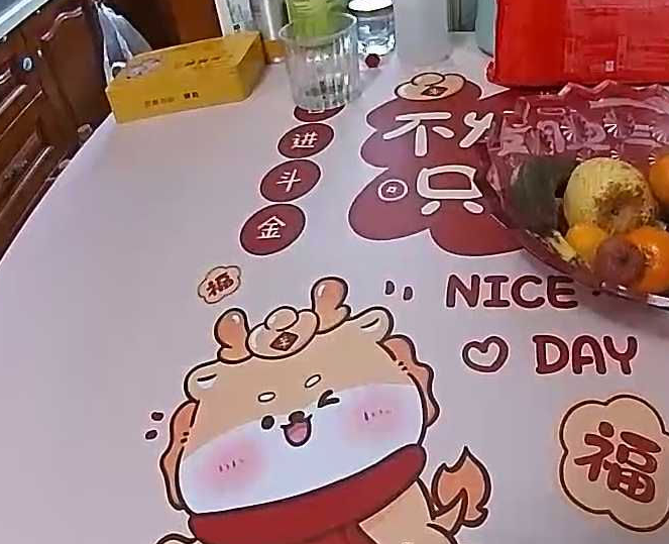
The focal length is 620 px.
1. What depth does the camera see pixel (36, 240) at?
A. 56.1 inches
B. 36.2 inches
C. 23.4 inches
C
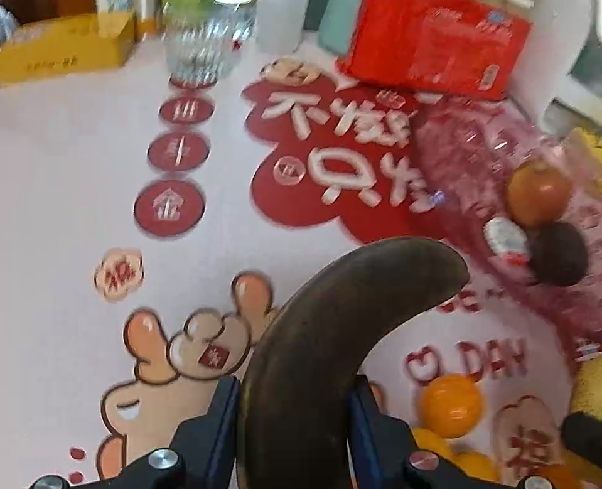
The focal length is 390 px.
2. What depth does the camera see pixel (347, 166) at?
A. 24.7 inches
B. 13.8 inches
B
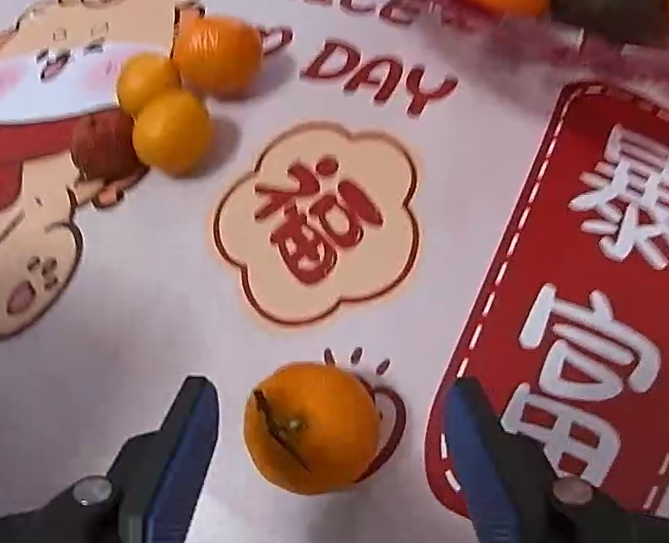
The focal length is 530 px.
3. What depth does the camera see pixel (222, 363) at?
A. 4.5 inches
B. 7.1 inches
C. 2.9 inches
B
